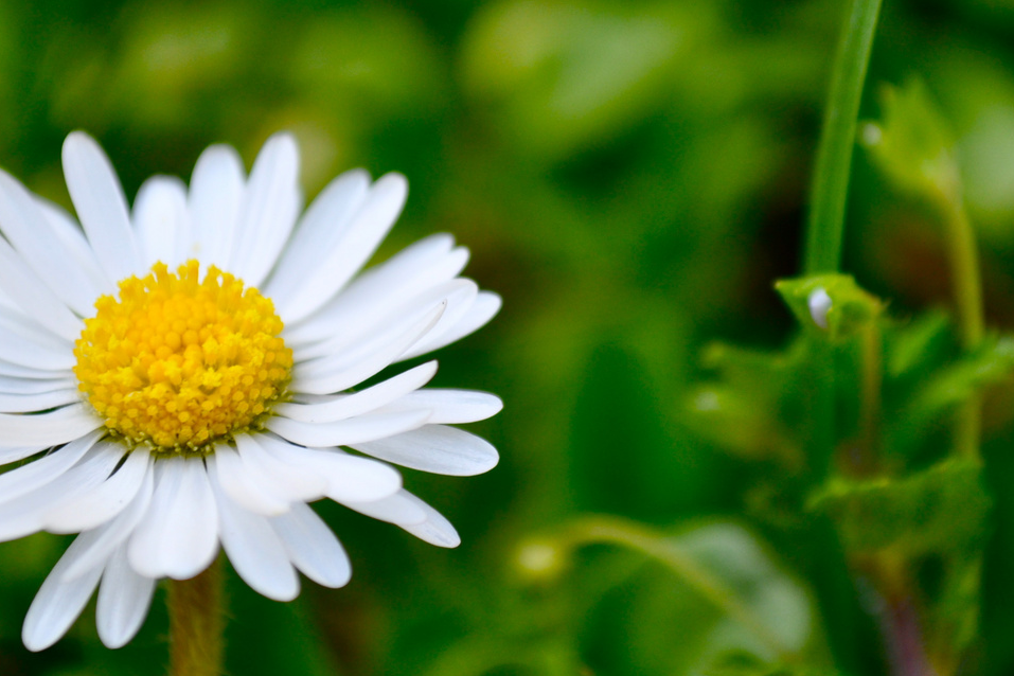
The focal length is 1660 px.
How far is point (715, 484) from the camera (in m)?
0.086
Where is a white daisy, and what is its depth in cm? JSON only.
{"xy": [177, 377], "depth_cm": 5.7}
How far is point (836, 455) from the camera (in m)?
0.064
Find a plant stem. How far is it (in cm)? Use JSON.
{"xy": [964, 308], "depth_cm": 6.8}
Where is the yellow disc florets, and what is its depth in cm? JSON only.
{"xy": [182, 358], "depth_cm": 5.7}
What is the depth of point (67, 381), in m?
0.060
